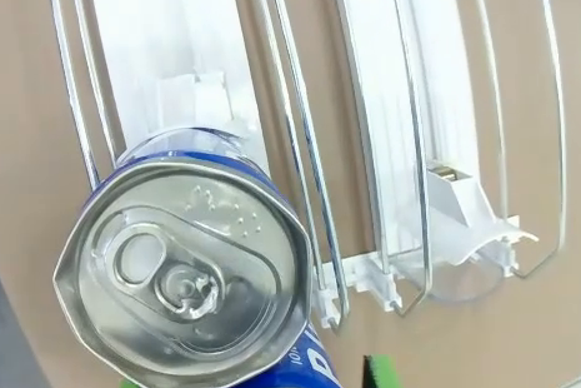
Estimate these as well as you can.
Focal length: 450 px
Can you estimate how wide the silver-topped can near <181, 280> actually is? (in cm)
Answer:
5.1
